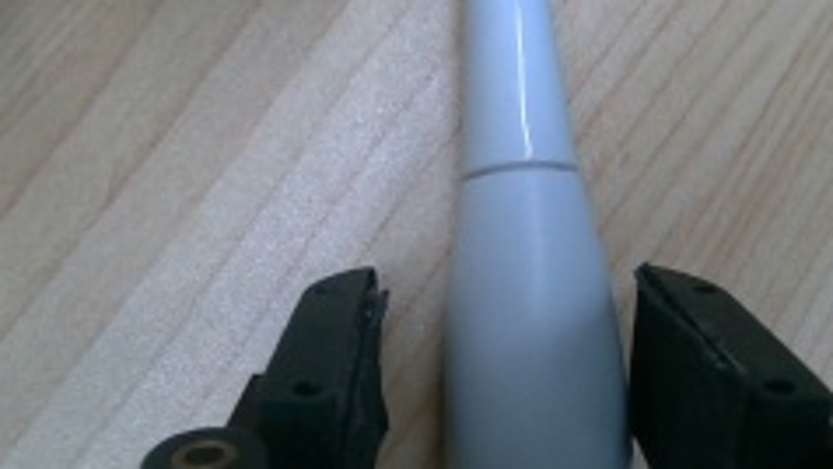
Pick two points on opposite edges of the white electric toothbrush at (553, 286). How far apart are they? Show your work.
True size ≈ 1.9 cm
Edge pixels: (450, 294), (611, 283)
Size in the image = √((611 − 450)² + (294 − 283)²) = 161 px
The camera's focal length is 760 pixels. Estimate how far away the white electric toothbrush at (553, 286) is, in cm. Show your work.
Distance from the camera = focal length × true size ÷ size in the image = 760 × 1.9 ÷ 161 = 9.0 cm
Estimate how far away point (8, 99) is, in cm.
11.2
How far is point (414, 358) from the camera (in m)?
0.113
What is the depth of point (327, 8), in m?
0.115
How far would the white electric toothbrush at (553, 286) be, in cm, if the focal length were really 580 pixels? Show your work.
Distance from the camera = focal length × true size ÷ size in the image = 580 × 1.9 ÷ 161 = 6.8 cm
